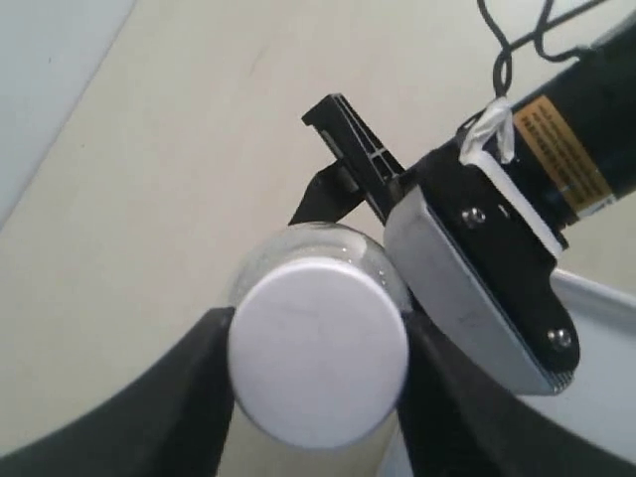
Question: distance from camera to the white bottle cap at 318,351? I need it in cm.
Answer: Approx. 9.6 cm.

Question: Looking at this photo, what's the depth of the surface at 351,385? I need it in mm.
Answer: Approx. 83 mm.

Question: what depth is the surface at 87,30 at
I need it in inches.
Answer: Approx. 17.3 in.

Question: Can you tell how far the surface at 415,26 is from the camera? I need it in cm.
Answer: Approx. 40.5 cm.

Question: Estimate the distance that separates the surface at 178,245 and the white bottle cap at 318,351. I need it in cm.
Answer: Approx. 29.2 cm.

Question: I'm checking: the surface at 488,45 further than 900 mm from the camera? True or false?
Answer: False.

